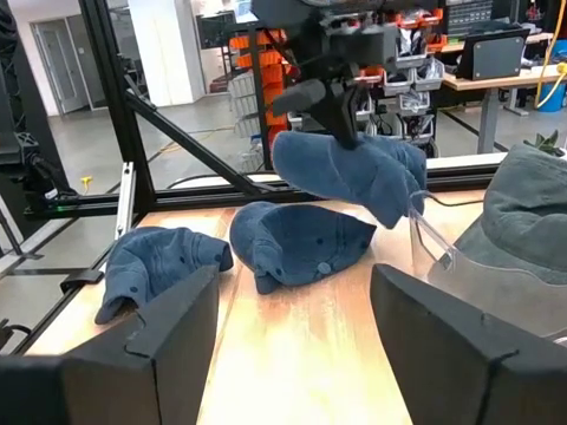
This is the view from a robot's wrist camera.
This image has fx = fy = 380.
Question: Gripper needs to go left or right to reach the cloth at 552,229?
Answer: Right, that's it.

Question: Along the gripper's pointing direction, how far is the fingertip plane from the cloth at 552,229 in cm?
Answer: 20.9 cm more.

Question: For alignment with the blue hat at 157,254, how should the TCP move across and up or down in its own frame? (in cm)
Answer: Go 14.5 cm left and 17.9 cm down.

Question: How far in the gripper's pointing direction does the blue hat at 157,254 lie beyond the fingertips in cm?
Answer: Around 37.3 cm forward.

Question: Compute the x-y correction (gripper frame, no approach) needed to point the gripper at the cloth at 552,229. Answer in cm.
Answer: Move the gripper 24.8 cm right and 7.3 cm down.

